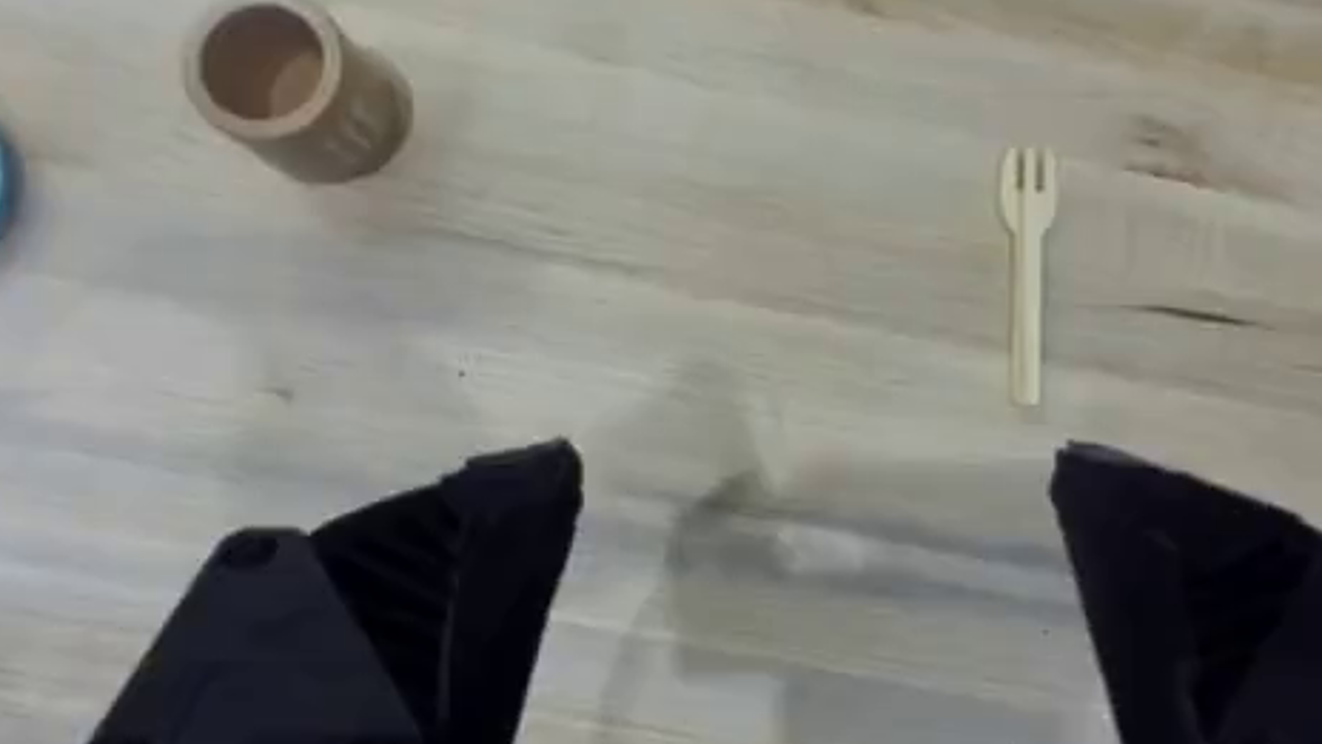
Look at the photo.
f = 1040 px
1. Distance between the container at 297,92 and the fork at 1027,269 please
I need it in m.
About 0.307 metres
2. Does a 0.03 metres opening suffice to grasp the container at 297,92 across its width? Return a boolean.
False
